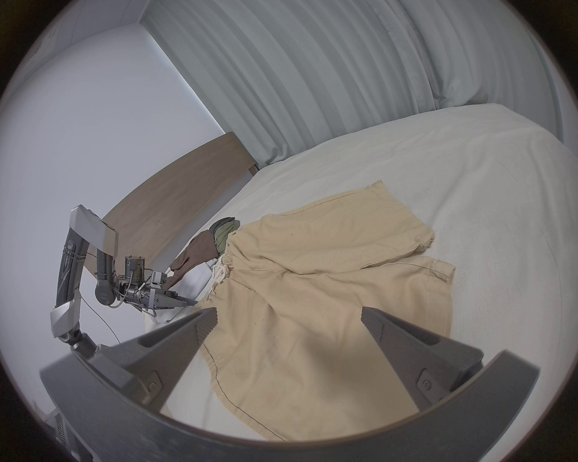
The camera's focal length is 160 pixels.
<question>Please report the distance between the lens and point (x=309, y=226). Answer in a sentence.</question>
<answer>The depth of point (x=309, y=226) is 330 millimetres.</answer>
<question>Please report the distance between the lens and point (x=280, y=252). Answer in a sentence.</question>
<answer>The depth of point (x=280, y=252) is 279 millimetres.</answer>
<question>Please report the distance between the lens and point (x=165, y=231). Answer in a sentence.</question>
<answer>The depth of point (x=165, y=231) is 811 millimetres.</answer>
<question>Please report the distance between the lens and point (x=237, y=330). Answer in a sentence.</question>
<answer>The depth of point (x=237, y=330) is 240 millimetres.</answer>
<question>Please report the distance between the lens and point (x=193, y=248). Answer in a sentence.</question>
<answer>The depth of point (x=193, y=248) is 570 millimetres.</answer>
<question>Please report the distance between the lens and point (x=410, y=226). Answer in a sentence.</question>
<answer>The depth of point (x=410, y=226) is 187 millimetres.</answer>
<question>what's the real distance point (x=309, y=226) to point (x=193, y=248)
Answer in a sentence.</question>
<answer>The Euclidean distance from point (x=309, y=226) to point (x=193, y=248) measures 499 millimetres.</answer>
<question>Quick one: depth of point (x=340, y=297)? Answer in a sentence.</question>
<answer>Point (x=340, y=297) appears at a camera distance of 186 millimetres.</answer>
